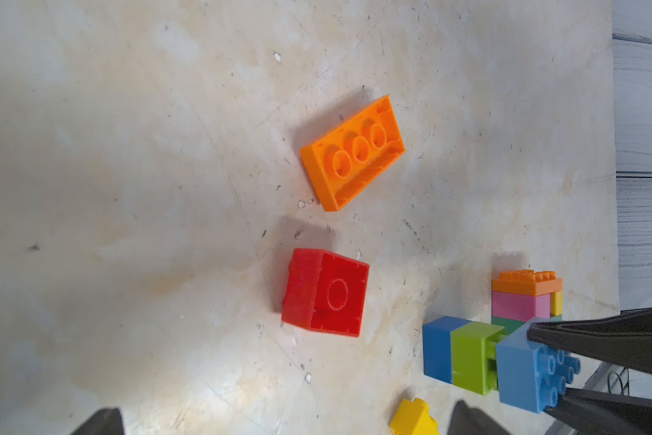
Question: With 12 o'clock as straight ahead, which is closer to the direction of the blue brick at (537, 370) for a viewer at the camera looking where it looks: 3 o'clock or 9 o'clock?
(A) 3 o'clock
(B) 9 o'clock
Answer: A

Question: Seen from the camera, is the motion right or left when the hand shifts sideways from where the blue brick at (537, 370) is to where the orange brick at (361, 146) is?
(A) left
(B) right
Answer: A

